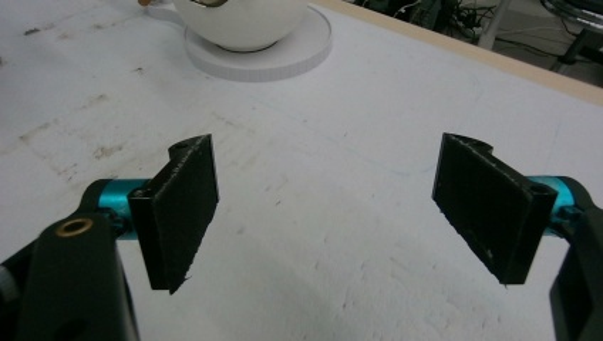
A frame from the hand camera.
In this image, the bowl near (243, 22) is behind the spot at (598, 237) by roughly 0.210 meters.
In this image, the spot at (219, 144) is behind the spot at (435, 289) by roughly 0.069 meters.
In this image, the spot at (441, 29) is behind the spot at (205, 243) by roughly 1.409 meters.
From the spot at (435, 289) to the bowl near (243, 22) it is 0.260 meters.
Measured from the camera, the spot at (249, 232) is 0.203 meters away.
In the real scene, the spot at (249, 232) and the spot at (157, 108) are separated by 0.156 meters, point to point.
